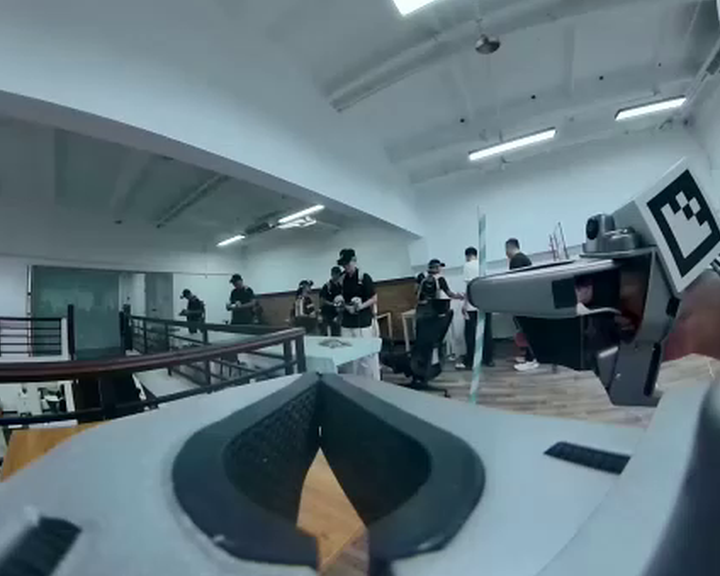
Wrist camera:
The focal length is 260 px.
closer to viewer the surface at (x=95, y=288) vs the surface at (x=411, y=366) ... The surface at (x=411, y=366)
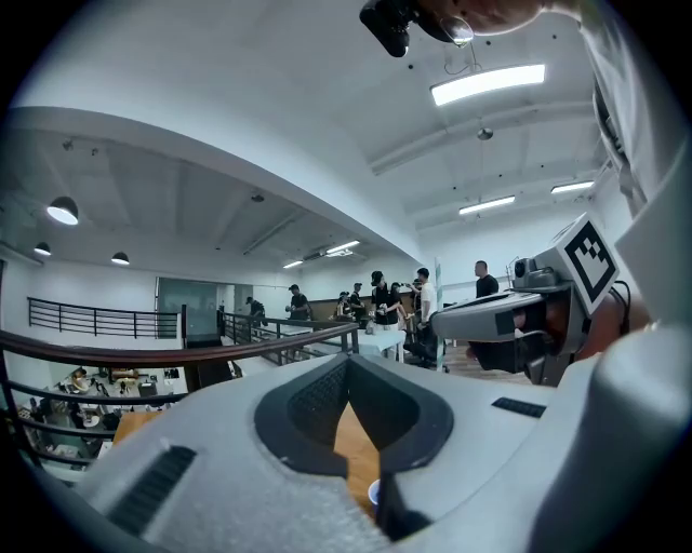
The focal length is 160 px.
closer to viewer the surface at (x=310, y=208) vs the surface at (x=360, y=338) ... The surface at (x=310, y=208)
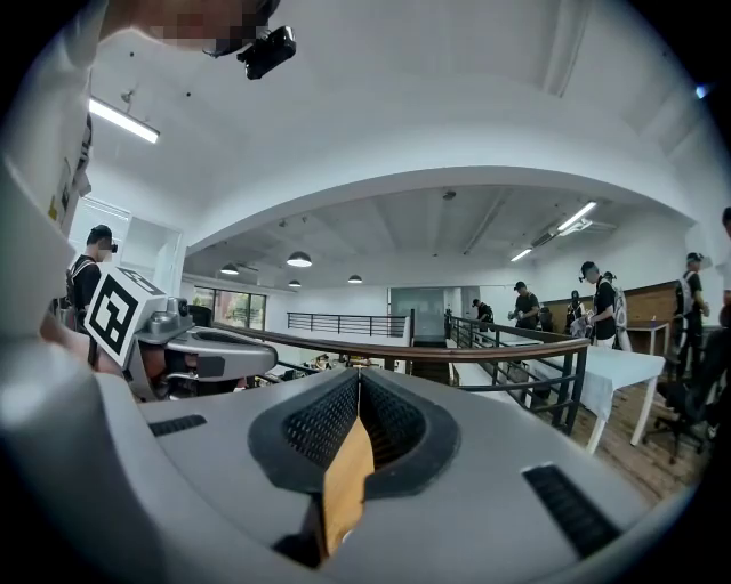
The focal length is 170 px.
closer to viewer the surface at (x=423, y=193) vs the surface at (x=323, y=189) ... The surface at (x=323, y=189)
